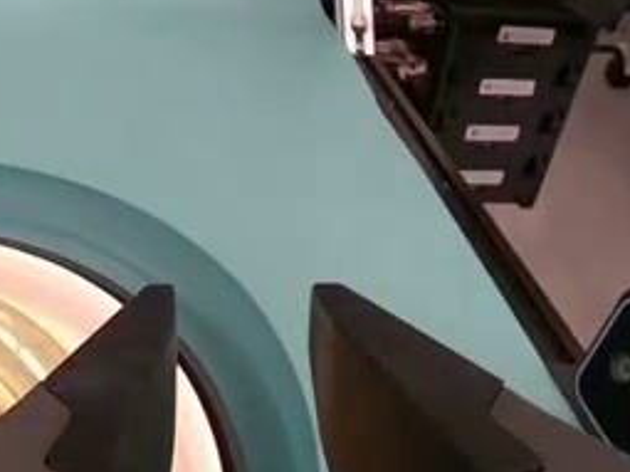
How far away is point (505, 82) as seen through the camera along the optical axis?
0.67 meters

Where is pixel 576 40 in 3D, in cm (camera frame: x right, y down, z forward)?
(20.1, -15.4, 66.4)

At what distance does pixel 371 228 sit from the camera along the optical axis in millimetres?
359

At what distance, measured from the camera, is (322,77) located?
1.565 ft

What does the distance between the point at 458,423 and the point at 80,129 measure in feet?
1.13

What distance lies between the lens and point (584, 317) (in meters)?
1.69

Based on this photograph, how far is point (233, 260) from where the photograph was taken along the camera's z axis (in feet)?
1.06

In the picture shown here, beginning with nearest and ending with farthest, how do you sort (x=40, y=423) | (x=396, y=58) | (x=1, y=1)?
1. (x=40, y=423)
2. (x=1, y=1)
3. (x=396, y=58)

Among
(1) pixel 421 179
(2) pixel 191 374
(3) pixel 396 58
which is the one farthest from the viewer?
(3) pixel 396 58

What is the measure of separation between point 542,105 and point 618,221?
141.0cm

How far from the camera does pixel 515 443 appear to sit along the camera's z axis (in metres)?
0.07

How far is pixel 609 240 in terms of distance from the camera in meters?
1.93

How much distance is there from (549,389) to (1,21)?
37.5 centimetres

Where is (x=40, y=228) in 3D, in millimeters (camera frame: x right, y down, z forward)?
(-93, -2, 261)

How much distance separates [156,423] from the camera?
77 mm

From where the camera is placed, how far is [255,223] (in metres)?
0.35

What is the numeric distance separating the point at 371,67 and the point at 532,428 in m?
0.46

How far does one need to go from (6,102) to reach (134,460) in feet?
1.21

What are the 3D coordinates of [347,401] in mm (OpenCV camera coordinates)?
(3, 18, 91)

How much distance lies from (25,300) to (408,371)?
0.589 feet

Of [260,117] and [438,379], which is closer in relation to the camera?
[438,379]

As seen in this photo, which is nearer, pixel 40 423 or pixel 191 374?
pixel 40 423
